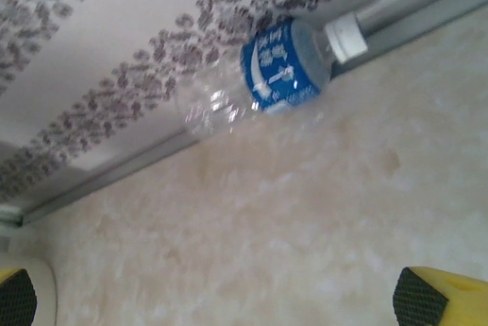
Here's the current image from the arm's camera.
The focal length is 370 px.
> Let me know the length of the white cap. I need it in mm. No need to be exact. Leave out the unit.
30
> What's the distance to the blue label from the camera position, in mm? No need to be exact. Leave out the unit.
278
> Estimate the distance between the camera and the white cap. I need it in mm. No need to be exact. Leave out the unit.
263
